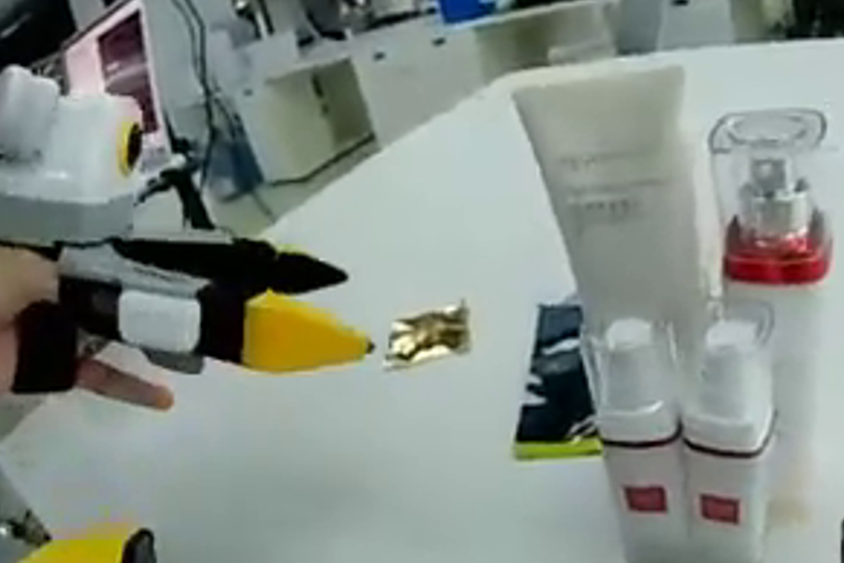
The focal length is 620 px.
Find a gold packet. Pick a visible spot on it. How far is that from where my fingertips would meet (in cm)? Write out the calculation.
Where the fingertips would meet: pixel (547, 513), depth ≈ 12.8 cm
Gold packet: pixel (424, 335), depth ≈ 45.6 cm
Ahead = object depth - fingertip depth = 45.6 - 12.8 = 32.8 cm
Right of the fingertips ≈ -6.4 cm
Down from the fingertips ≈ -0.1 cm
Total distance = √(ahead² + right² + down²) = √(32.8² + (-6.4)² + (-0.1)²) = 33.4 cm
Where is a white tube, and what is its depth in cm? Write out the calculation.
Position in the image: (604, 132)
Opposite edges: (554, 213), (695, 197)
Apparent size = √((695 - 554)² + (213 - 197)²) = 142 px
Physical size ≈ 5.1 cm
Distance = focal length × physical size / apparent size = 620 × 5.1 / 142 = 22.3 cm
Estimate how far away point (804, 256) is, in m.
0.182
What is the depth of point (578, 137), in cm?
20.8
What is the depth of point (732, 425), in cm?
17.4
